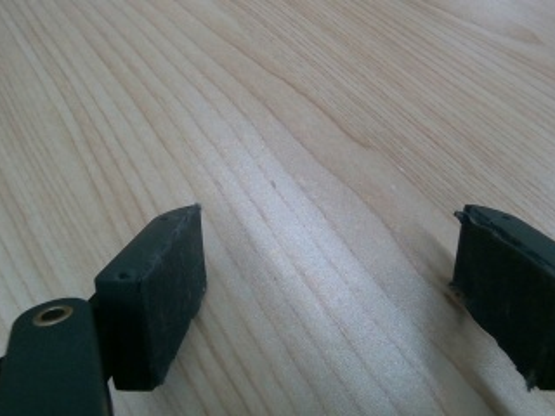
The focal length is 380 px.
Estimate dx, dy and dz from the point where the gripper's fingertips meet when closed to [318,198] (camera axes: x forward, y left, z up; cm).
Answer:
(0.5, 0.3, 0.9)

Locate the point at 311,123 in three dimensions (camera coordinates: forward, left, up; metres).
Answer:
(0.132, -0.012, 0.030)

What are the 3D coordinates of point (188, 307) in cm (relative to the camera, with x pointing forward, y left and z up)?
(8.1, 1.9, -2.1)

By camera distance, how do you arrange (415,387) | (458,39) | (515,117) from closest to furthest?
(415,387)
(515,117)
(458,39)

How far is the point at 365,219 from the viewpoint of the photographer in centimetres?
11.3

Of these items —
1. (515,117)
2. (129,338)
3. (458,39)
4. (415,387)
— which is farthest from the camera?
(458,39)

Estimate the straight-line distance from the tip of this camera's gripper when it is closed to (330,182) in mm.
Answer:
17

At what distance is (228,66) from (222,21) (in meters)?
0.029

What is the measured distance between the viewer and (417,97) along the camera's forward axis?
0.136m

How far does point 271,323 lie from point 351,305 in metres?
0.022

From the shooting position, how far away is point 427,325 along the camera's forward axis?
0.096 metres

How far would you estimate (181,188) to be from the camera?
0.122 m

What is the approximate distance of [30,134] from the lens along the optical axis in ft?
0.447

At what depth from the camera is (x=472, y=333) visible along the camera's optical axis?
9.4cm

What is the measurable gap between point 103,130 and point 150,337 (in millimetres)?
95

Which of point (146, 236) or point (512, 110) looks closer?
point (146, 236)

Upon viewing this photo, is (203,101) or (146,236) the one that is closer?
(146,236)

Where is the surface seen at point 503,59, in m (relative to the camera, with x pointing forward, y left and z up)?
(0.144, -0.090, 0.059)

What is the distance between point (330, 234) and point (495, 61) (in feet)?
0.337

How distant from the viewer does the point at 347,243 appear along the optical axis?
10.9cm

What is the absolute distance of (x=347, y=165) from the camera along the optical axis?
0.403 ft

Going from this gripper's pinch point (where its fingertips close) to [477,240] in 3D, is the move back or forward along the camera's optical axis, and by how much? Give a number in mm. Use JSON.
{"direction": "back", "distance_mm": 33}

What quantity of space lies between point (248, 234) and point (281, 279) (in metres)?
0.017

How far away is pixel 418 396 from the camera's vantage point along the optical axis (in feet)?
0.290

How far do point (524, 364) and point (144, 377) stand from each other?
6.8cm

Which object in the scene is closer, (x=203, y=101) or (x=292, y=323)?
(x=292, y=323)

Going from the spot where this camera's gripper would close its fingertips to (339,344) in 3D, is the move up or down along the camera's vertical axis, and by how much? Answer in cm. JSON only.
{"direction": "down", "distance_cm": 2.8}
